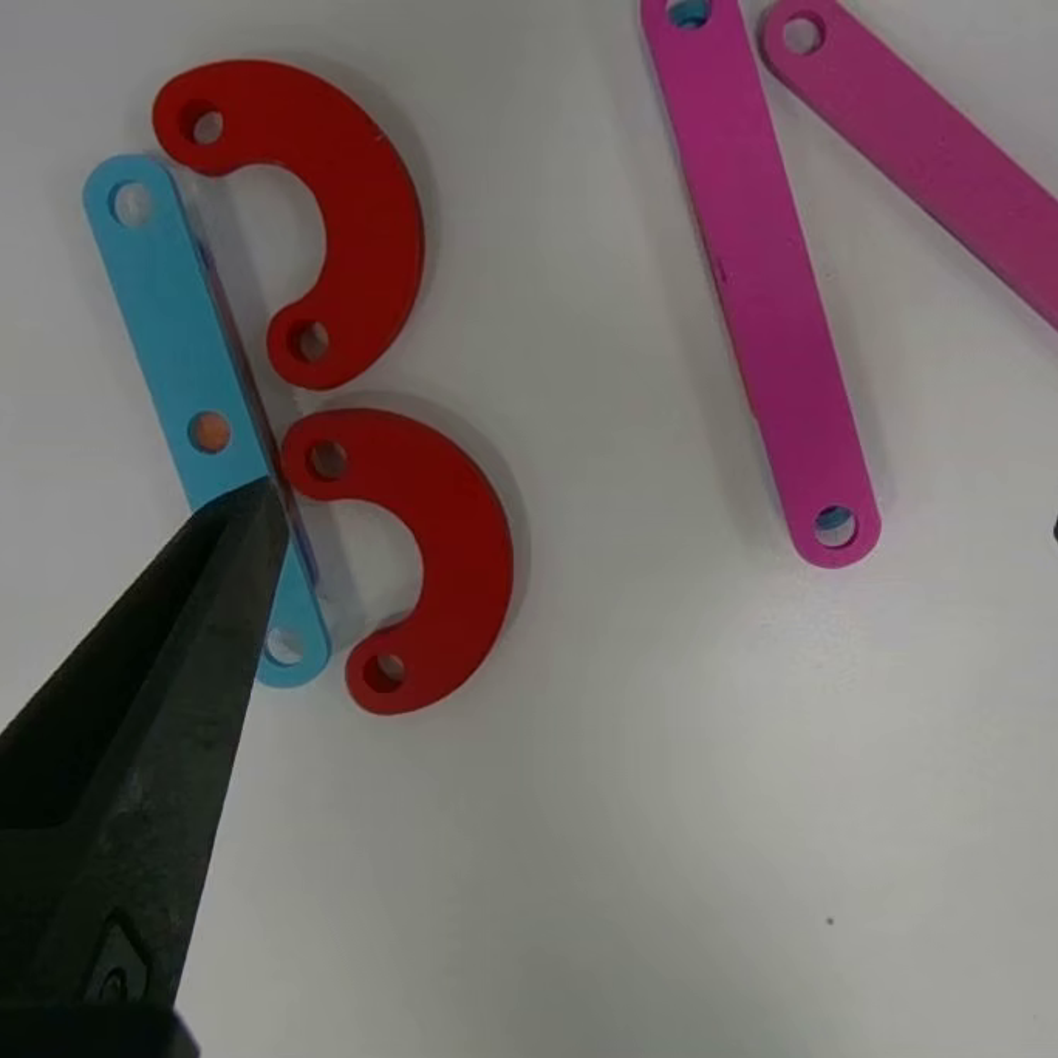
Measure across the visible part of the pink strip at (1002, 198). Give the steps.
Physical size ~ 1.9 cm
Opposite edges: (963, 242), (1025, 174)
Size in the image = sqrt((1025 - 963)**2 + (242 - 174)**2) = 92 px
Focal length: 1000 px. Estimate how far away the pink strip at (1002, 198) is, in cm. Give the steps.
Depth = focal length * physical size / size in the image = 1000 * 1.9 / 92 = 20.7 cm
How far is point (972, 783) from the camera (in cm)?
23.8
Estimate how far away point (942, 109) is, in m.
0.208
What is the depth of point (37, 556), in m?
0.236
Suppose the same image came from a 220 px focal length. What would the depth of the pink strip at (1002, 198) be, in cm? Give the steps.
Depth = focal length * physical size / size in the image = 220 * 1.9 / 92 = 4.5 cm
